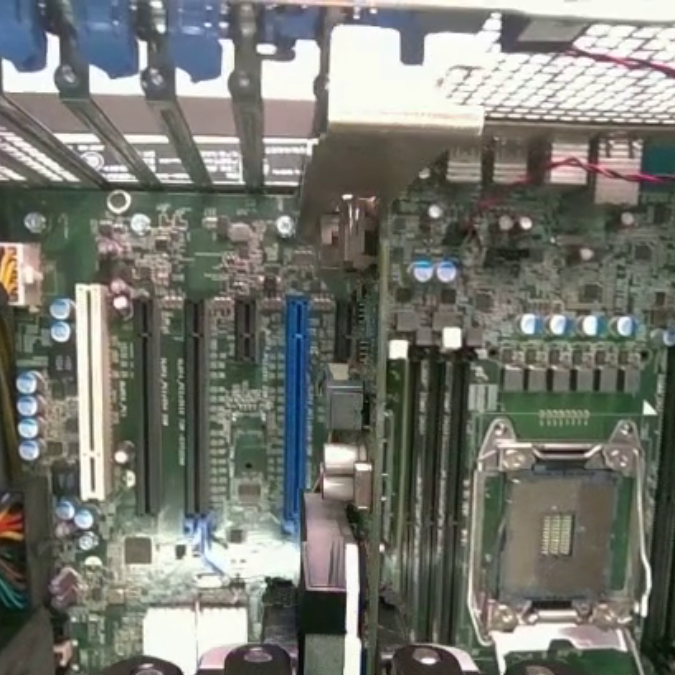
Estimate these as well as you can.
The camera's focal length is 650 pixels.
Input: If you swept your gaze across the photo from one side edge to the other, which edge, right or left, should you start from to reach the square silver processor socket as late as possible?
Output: left
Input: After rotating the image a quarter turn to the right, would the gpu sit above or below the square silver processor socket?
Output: above
